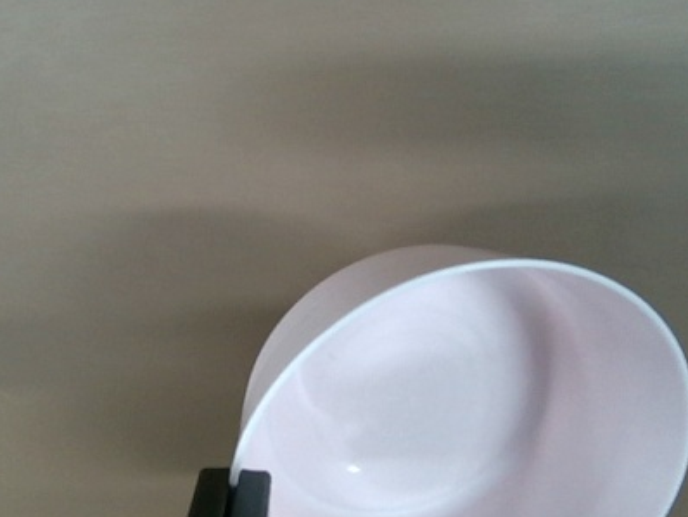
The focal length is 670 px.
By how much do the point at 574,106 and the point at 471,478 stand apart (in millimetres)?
139

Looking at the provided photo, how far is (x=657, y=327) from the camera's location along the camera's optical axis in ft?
0.500

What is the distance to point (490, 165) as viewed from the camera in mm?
257

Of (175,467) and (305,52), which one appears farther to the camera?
(175,467)

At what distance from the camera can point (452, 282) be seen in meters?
0.191

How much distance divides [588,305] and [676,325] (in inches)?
5.47

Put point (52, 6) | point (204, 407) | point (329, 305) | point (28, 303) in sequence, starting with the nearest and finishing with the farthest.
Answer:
point (329, 305), point (52, 6), point (28, 303), point (204, 407)

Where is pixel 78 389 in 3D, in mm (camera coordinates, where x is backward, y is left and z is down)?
(-263, 109, 54)

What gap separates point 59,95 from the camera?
9.04 inches

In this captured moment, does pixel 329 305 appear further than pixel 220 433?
No

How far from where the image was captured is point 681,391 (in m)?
0.157

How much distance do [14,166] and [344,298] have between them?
143 millimetres

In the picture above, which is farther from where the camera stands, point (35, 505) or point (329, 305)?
point (35, 505)

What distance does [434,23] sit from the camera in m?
0.239

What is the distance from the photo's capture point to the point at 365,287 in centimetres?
17.1

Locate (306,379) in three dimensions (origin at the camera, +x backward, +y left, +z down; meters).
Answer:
(-0.195, 0.011, 0.035)

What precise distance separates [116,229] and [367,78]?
0.352ft

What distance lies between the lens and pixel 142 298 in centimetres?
25.5

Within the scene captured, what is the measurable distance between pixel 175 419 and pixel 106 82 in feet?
0.448

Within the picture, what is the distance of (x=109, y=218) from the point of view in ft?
0.803

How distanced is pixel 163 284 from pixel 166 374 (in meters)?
0.039

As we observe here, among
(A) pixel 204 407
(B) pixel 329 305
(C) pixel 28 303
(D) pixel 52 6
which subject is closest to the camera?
(B) pixel 329 305

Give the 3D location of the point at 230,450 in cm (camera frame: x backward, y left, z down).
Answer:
(-28.0, 4.8, 8.2)
